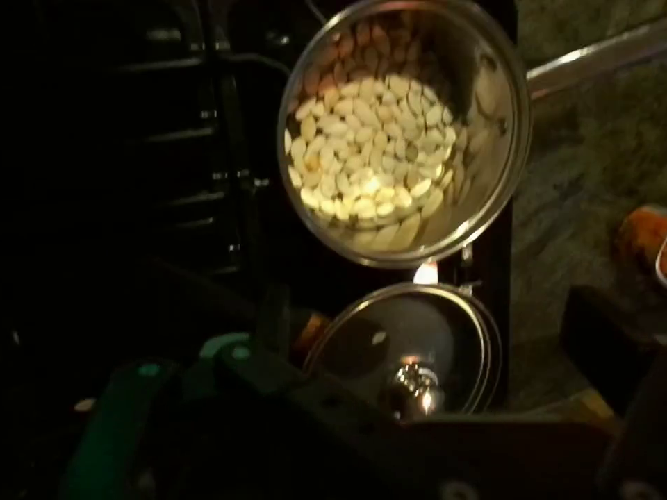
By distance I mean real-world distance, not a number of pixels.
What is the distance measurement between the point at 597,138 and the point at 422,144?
24.4 cm

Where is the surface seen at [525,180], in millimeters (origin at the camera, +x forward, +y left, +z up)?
(528, -198, 72)

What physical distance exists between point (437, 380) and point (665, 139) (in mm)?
363

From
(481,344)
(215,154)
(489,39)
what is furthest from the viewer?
(481,344)

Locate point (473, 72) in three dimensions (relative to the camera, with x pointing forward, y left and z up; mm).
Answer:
(361, -98, 125)

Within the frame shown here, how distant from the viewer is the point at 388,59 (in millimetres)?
369

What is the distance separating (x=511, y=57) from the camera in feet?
1.068

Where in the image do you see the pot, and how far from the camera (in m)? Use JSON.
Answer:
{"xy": [492, 182], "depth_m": 0.381}

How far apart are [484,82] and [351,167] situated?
4.49 inches

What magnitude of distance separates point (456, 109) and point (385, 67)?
0.065m

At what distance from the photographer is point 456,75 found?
378 millimetres

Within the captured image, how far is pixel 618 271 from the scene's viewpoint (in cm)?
61.1

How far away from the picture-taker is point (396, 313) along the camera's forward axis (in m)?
0.484

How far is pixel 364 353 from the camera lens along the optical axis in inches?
19.33

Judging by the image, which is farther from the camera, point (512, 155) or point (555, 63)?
point (555, 63)

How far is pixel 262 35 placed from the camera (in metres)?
0.385

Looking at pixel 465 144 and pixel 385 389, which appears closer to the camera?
pixel 465 144

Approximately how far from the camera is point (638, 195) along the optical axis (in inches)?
22.79
